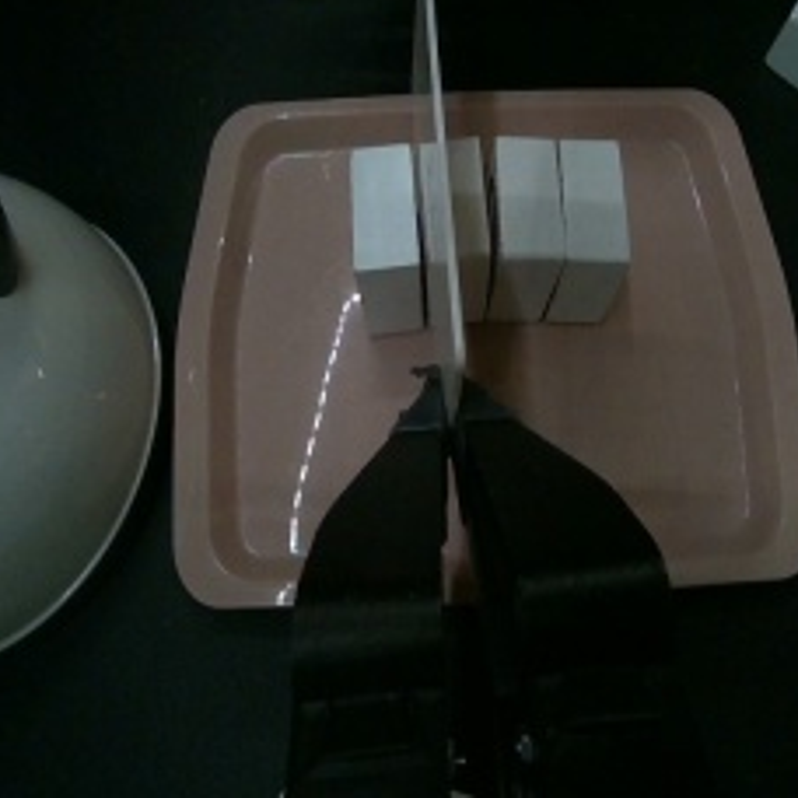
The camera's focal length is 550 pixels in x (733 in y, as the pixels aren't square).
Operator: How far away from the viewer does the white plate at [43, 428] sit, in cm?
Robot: That's 15.5 cm.
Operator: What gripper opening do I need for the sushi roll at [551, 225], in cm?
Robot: Close to 2.0 cm.
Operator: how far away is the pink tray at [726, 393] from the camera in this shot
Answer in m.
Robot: Roughly 0.197 m from the viewpoint.
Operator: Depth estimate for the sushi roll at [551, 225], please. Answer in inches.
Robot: About 6.7 in.
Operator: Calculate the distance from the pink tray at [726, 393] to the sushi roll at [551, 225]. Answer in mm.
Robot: My estimate is 84 mm.
